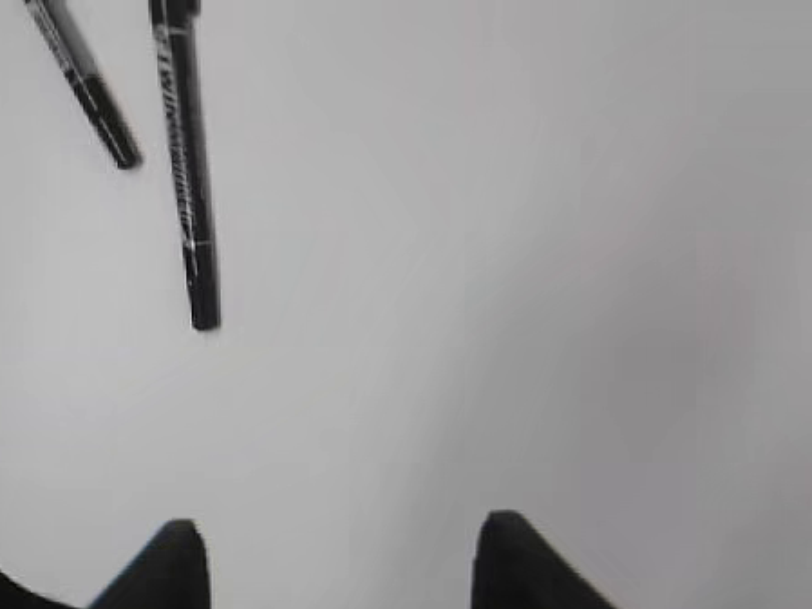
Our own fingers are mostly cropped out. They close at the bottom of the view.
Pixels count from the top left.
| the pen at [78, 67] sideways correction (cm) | 8 to the left |
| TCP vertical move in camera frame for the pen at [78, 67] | up |
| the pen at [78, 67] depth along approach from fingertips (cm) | 19 |
